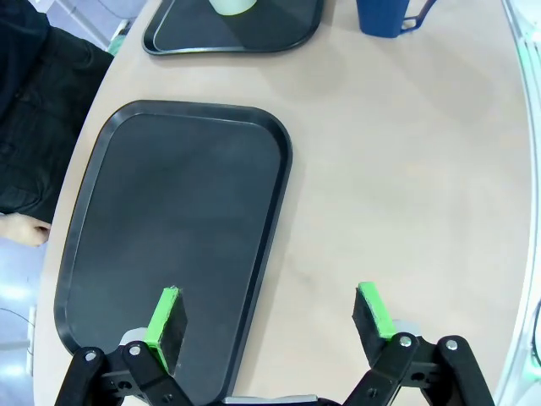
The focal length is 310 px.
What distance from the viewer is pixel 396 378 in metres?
0.076

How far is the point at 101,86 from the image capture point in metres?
0.406

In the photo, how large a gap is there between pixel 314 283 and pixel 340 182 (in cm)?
10.2

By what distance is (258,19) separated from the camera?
14.25 inches

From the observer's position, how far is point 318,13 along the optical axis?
0.335 metres

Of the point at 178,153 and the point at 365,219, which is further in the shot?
the point at 178,153

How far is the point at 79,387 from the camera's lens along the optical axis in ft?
0.231

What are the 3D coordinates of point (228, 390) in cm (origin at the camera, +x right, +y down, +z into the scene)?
(-4.1, 17.9, 26.4)

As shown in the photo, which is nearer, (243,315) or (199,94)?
(243,315)

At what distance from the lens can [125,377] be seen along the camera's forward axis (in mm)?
88

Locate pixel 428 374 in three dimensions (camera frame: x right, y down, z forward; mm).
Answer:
(55, 57, 85)

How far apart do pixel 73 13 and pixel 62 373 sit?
1.992 m

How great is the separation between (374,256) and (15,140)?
1.723 ft

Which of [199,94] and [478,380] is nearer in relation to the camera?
[478,380]

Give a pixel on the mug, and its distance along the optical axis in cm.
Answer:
[385, 16], 28.2 cm

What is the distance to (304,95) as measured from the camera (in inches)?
12.81

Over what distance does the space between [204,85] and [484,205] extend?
1.158 ft

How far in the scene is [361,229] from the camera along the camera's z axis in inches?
11.18
